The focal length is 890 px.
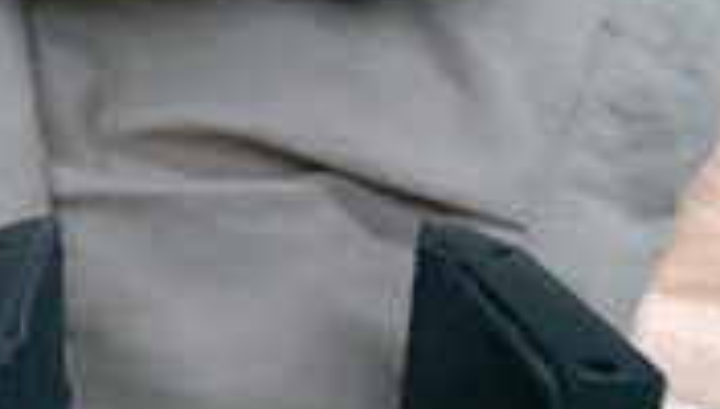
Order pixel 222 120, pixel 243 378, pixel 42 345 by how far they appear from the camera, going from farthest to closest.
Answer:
1. pixel 222 120
2. pixel 243 378
3. pixel 42 345

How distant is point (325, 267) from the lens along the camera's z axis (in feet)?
0.382

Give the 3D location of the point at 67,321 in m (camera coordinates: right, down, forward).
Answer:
(-0.037, 0.015, 0.107)

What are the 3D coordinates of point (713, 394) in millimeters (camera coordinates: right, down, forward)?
(43, 24, 122)

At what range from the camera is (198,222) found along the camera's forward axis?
0.386ft

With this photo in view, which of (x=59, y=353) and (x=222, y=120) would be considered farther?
(x=222, y=120)

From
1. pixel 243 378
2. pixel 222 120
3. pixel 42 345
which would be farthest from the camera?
pixel 222 120

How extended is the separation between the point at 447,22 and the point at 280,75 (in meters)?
0.027

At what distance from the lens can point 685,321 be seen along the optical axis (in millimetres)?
126

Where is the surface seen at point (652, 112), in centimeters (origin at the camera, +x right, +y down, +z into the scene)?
(3.7, -1.2, 12.9)

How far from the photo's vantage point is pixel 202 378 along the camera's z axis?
10.3 cm

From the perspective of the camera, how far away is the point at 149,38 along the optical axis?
0.140 meters

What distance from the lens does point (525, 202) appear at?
0.118 metres

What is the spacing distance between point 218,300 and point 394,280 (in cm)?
2.3

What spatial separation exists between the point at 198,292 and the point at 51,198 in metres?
0.026

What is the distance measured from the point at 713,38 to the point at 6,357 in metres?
0.114

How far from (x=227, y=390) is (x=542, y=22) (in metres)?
0.075

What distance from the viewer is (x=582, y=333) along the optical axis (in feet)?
0.262

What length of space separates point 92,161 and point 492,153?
0.181ft

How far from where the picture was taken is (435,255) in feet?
0.315

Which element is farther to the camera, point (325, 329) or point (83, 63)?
point (83, 63)

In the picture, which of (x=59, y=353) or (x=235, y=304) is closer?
(x=59, y=353)

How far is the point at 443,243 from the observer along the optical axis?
0.319 ft
